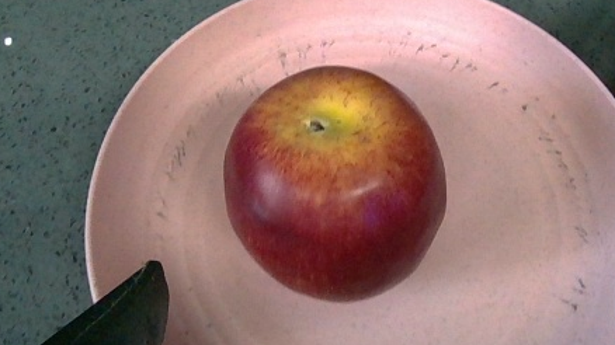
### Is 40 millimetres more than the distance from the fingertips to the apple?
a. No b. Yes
a

